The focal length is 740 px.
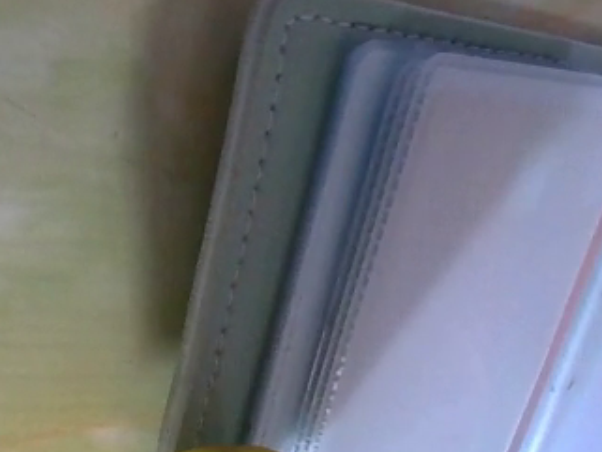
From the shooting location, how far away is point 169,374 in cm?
9.3

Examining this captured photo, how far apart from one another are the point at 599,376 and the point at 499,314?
0.046 metres

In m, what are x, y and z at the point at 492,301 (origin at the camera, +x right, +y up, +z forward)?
(0.028, -0.011, 0.115)

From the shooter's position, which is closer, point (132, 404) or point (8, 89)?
point (8, 89)

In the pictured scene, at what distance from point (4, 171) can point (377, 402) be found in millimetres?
62

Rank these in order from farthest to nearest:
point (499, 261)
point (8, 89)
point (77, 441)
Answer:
point (499, 261), point (77, 441), point (8, 89)

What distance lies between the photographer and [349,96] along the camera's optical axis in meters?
0.082

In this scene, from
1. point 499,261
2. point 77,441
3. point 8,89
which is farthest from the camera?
point 499,261

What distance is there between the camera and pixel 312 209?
3.40 inches

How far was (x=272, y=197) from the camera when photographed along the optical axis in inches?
3.30

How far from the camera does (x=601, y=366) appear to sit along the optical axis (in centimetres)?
15.0

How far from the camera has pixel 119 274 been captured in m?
0.082

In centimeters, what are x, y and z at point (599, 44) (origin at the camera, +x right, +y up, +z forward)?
(4.7, 2.9, 12.1)

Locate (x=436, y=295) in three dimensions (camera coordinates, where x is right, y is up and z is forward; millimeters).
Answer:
(18, -10, 105)

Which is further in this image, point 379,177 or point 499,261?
point 499,261

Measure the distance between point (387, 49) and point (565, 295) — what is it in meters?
0.065

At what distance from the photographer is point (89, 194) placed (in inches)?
2.99

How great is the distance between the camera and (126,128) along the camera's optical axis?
7.6 centimetres

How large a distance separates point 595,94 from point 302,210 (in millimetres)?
51

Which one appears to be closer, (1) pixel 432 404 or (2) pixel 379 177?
(2) pixel 379 177

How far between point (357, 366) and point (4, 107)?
57 mm

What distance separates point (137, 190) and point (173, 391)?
0.026 m

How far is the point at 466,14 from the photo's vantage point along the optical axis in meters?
0.100
